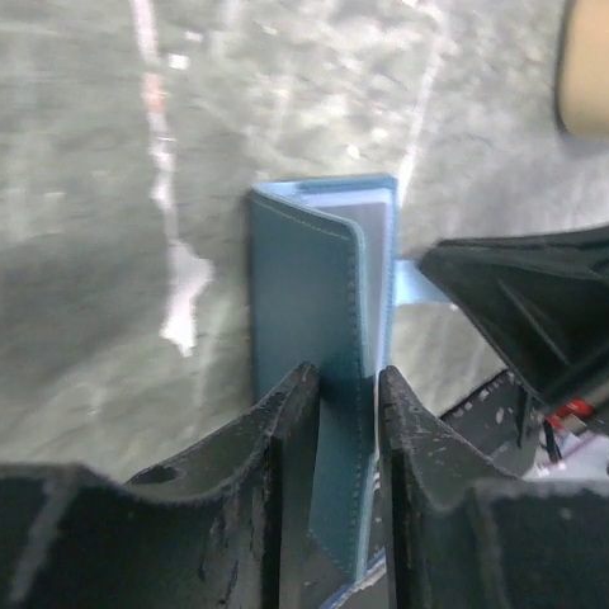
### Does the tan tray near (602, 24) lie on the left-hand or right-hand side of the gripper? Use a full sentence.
The side of the gripper that the tan tray near (602, 24) is on is the right.

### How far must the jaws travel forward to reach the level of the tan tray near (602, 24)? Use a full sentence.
The forward offset of the tan tray near (602, 24) from the gripper's fingertips along the gripper's pointing direction is 24.7 centimeters.

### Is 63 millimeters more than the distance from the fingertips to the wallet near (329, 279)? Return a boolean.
true

